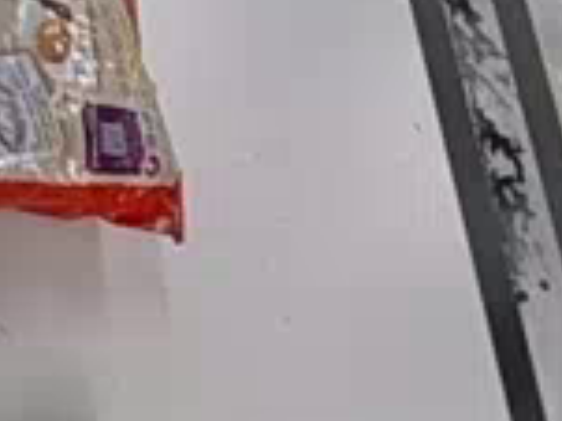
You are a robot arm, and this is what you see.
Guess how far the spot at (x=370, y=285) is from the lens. 48.1cm
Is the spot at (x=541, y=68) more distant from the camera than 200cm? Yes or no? yes
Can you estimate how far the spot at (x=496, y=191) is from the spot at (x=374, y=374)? 218.5cm
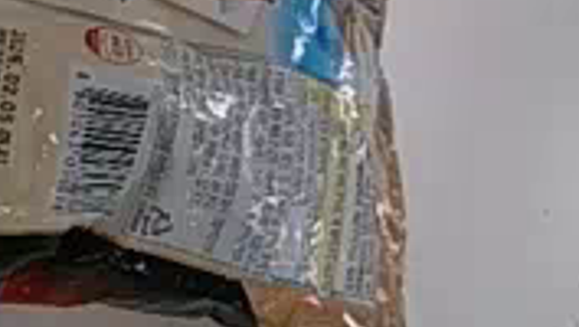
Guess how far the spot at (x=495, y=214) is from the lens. 33.4cm
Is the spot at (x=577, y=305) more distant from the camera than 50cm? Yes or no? no
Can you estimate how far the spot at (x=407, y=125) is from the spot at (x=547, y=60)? 14.1cm
